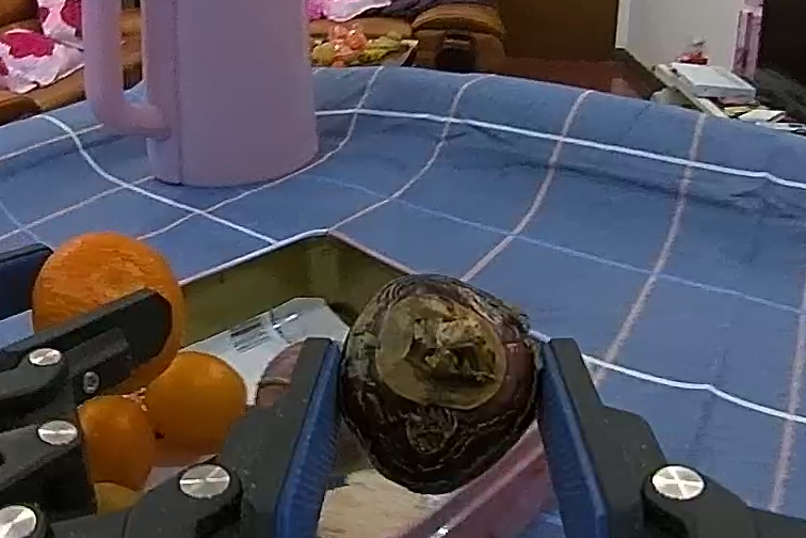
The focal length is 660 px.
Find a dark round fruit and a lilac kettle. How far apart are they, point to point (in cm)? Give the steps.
Dark round fruit: at (440, 364), depth ≈ 10.8 cm
Lilac kettle: at (227, 113), depth ≈ 44.4 cm
Difference in the image plane ≈ 16.7 cm
Depth difference = 44.4 − 10.8 = 33.6 cm
Total distance = √(difference in the image plane² + depth difference²) = √(16.7² + 33.6²) = 37.5 cm
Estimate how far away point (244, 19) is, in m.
0.428
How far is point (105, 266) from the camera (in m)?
0.162
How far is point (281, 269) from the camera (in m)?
0.286
